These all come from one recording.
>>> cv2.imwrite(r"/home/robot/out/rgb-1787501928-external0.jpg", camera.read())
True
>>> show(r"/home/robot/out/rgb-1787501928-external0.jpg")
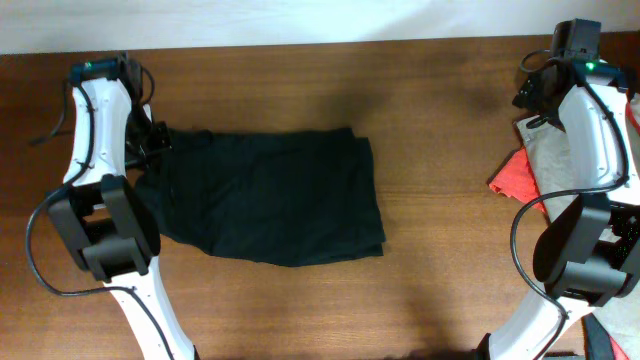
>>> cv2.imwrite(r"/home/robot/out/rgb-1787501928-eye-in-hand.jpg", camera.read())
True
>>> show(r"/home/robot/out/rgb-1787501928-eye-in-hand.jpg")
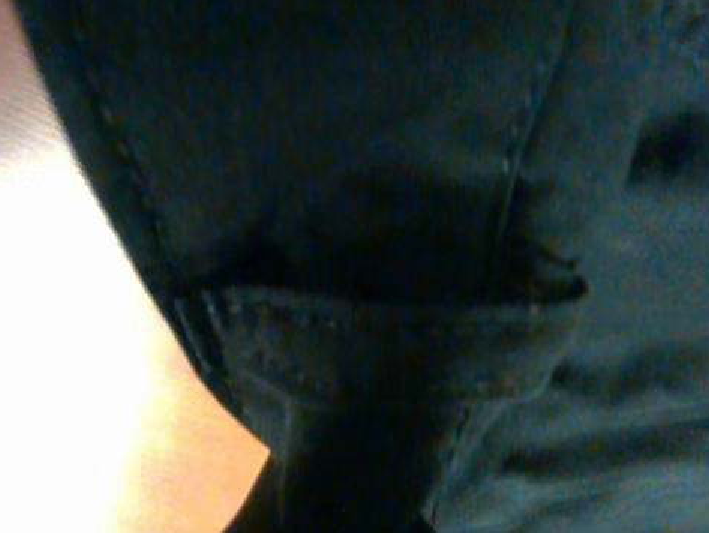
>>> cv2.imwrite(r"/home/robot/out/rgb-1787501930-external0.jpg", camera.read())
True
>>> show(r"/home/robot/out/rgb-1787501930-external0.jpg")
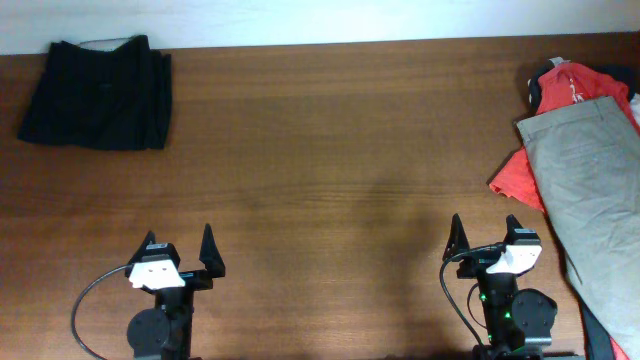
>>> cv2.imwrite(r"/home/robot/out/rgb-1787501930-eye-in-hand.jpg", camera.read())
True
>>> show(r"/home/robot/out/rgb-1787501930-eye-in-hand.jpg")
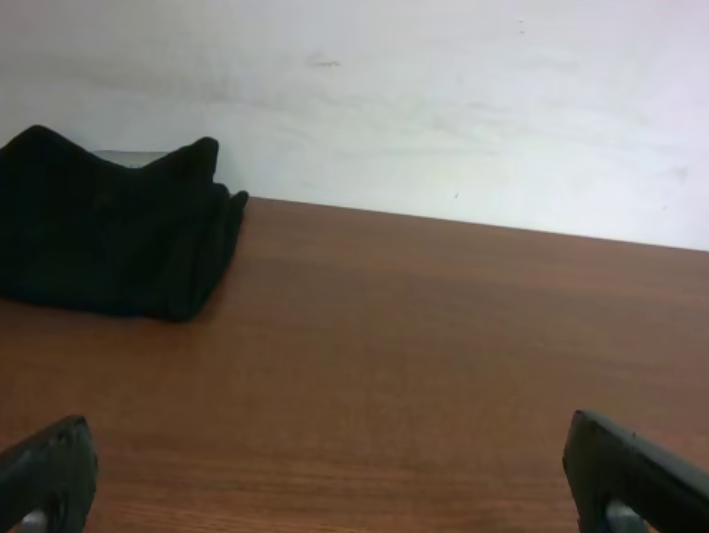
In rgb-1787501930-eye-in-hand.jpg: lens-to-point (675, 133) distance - 583 millimeters.
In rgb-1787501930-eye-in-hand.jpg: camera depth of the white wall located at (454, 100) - 561 millimeters.
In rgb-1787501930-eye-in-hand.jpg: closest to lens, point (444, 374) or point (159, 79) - Point (444, 374).
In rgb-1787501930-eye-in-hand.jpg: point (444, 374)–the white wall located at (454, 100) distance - 330 millimeters.
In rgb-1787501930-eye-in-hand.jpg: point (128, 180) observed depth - 524 millimeters.
